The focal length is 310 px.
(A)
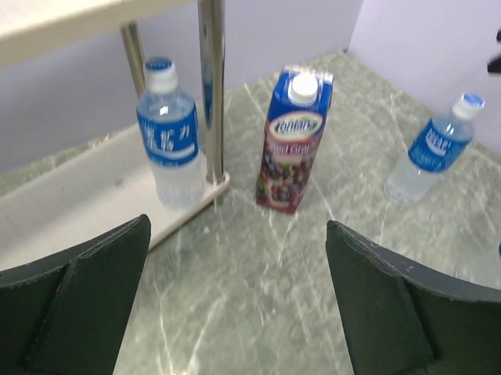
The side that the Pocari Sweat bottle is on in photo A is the right.
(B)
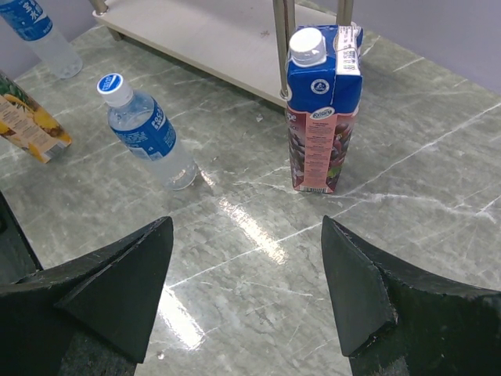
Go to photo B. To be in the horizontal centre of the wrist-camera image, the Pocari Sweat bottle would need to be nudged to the right.
